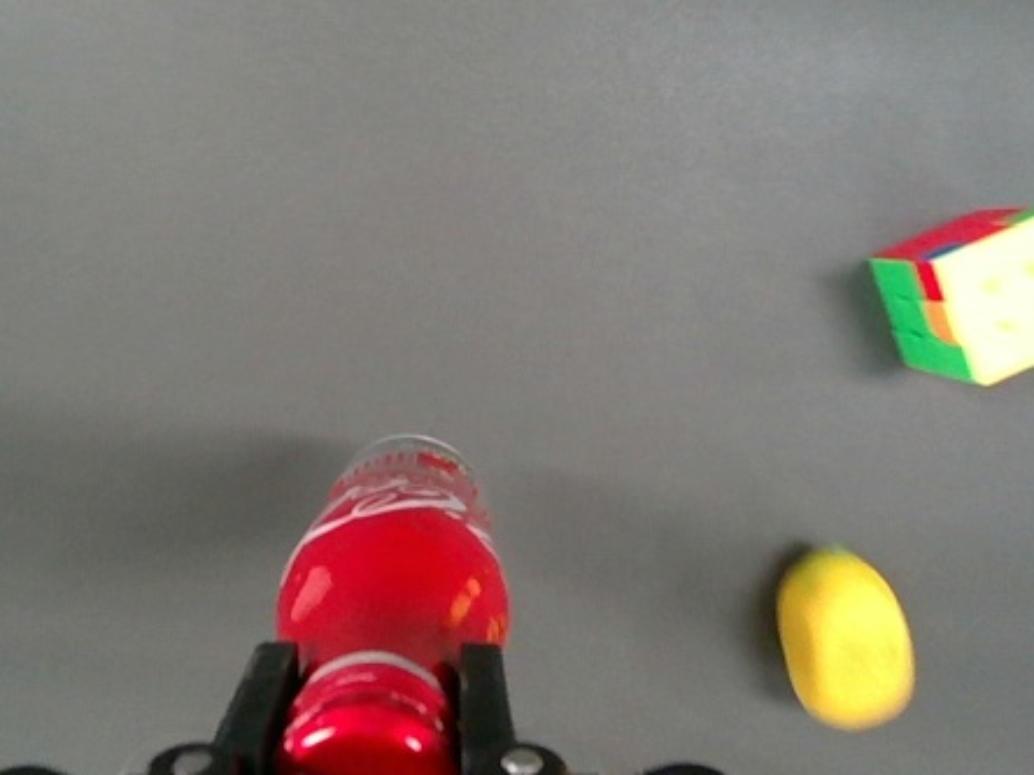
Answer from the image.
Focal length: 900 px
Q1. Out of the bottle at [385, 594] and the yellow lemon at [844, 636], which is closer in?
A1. the bottle

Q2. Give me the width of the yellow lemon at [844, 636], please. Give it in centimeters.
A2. 5.4cm

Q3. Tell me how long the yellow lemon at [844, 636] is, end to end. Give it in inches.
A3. 3.1in

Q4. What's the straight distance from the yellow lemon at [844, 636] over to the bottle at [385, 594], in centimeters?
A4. 29.7cm

